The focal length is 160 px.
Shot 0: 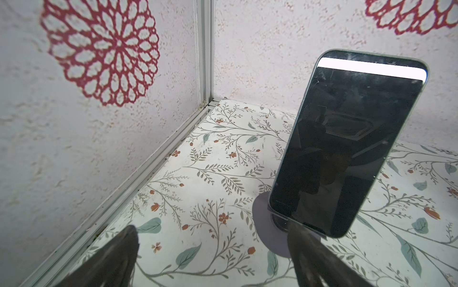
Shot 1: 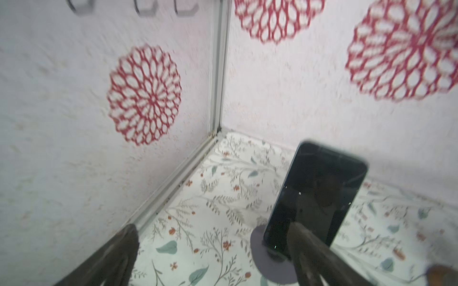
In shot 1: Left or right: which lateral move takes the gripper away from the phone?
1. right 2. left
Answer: 2
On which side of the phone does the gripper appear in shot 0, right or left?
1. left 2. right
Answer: 1
